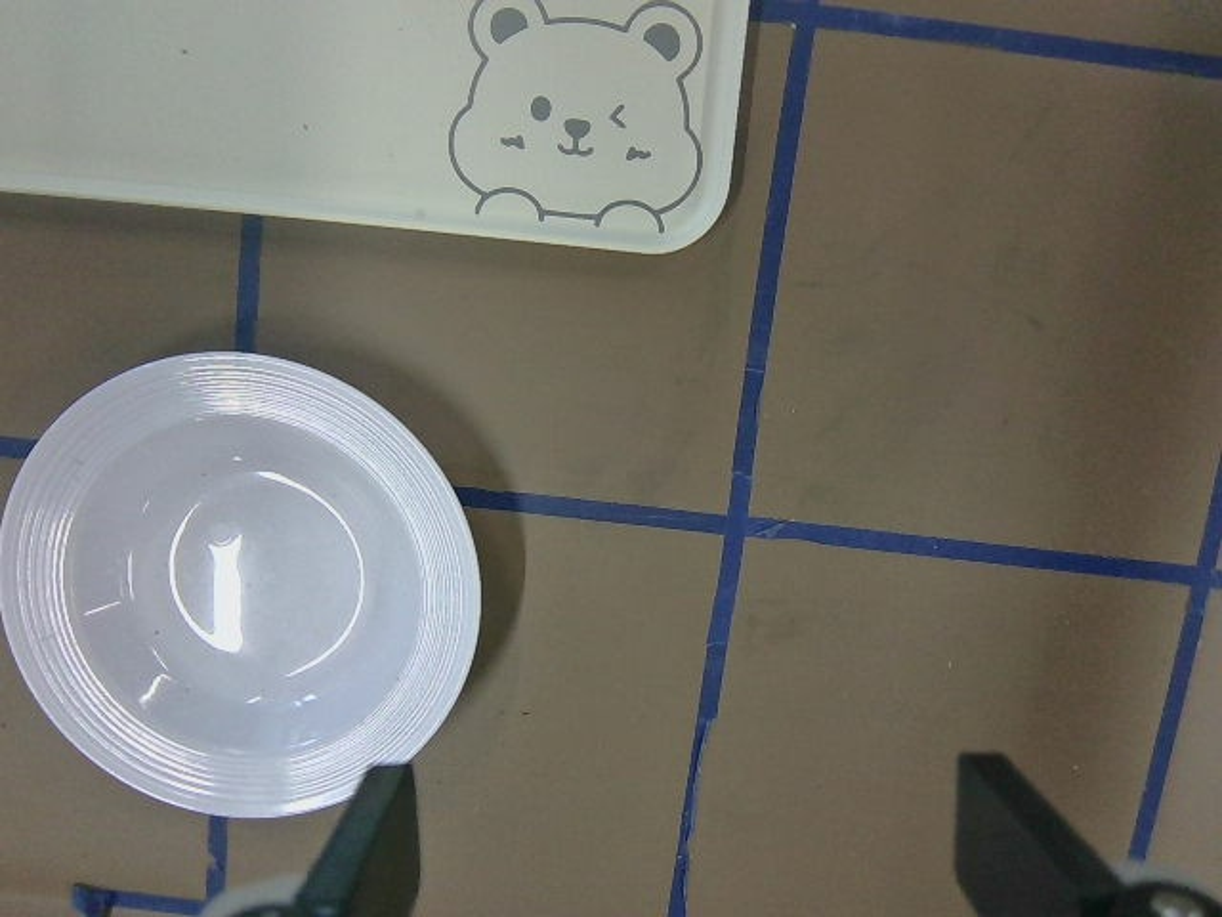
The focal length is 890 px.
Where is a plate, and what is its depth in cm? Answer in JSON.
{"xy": [239, 574], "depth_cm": 43.5}
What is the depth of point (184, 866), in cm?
46.8
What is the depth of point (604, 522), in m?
0.438
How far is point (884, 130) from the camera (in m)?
0.408
